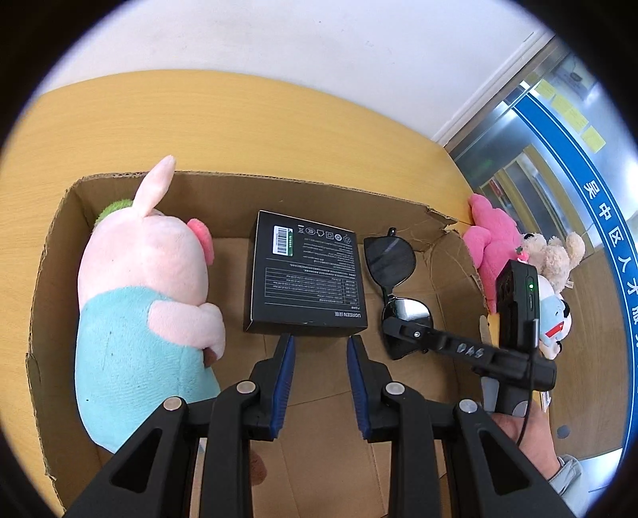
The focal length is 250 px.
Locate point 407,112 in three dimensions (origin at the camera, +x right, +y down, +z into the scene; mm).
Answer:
(264, -497, 605)

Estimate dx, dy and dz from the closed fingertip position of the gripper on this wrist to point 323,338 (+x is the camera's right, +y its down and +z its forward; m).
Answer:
(0.001, 0.026, 0.094)

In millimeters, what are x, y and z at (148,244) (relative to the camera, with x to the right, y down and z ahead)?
(-90, -15, 102)

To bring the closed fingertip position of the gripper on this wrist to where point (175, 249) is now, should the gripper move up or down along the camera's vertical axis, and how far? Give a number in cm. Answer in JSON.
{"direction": "up", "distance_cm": 4.8}

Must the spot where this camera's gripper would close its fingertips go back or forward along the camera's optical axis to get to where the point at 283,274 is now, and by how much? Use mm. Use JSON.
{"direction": "forward", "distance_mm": 51}

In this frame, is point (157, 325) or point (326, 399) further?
point (326, 399)

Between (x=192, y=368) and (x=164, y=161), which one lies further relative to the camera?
(x=164, y=161)

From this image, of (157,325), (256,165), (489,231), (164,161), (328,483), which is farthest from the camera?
(489,231)

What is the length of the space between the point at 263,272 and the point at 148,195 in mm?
99

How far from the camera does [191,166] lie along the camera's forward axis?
0.24 m

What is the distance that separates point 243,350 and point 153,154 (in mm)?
259

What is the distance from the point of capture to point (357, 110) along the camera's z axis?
516 mm

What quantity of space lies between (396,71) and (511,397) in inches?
28.21

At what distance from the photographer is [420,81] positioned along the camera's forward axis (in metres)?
0.49

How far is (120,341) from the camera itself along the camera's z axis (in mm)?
74

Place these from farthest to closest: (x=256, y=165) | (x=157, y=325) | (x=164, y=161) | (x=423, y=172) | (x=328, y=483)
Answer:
1. (x=423, y=172)
2. (x=256, y=165)
3. (x=328, y=483)
4. (x=164, y=161)
5. (x=157, y=325)

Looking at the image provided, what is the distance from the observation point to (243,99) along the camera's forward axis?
0.34 meters

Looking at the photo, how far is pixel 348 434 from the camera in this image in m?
0.19

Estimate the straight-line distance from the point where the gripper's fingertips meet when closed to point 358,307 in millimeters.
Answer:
77

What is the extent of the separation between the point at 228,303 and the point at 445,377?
278 mm

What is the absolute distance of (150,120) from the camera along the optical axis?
239 mm

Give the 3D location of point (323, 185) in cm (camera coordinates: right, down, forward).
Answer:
(0.0, -7.5, 20.1)

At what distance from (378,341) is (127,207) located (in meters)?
0.25

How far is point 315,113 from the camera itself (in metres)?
0.41

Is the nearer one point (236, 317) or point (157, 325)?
point (157, 325)

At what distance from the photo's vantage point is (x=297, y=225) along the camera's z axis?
0.21 m

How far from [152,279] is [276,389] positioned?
0.08m
